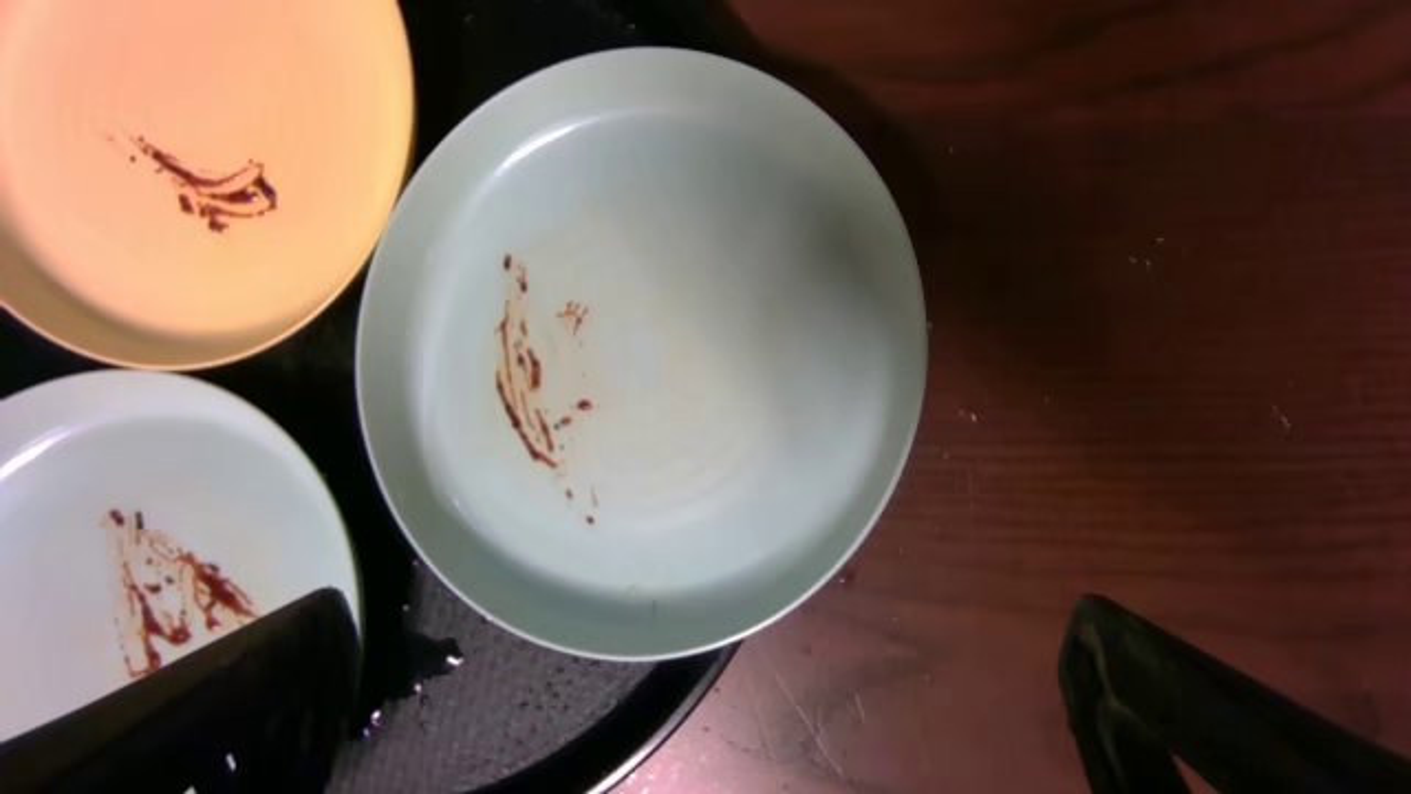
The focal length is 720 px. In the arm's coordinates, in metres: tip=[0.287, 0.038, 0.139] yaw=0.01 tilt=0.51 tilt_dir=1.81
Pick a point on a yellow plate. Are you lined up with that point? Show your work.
Yellow plate: pixel (208, 117)
Spot straight below the gripper: (749, 542)
Error right in the picture: about -0.191 m
Error up in the picture: about 0.140 m
Picture right, in the arm's axes = (cos(yaw), sin(yaw)) = (cos(0.01), sin(0.01)) = (1.000, 0.010)
Picture up, in the arm's axes = (-sin(yaw), cos(yaw)) = (-0.010, 1.000)
Move = error right * picture right + error up * picture up = -0.191 * (1.000, 0.010) + 0.140 * (-0.010, 1.000) = (-0.192, 0.138) m
New position = tip + move = (0.287, 0.038) + (-0.192, 0.138) = (0.095, 0.176) m
Length of the move = sqrt((-0.192)^2 + 0.138^2) = 0.236 m
Lined up (within 0.02 m)? 0.236 >= 0.02, so no
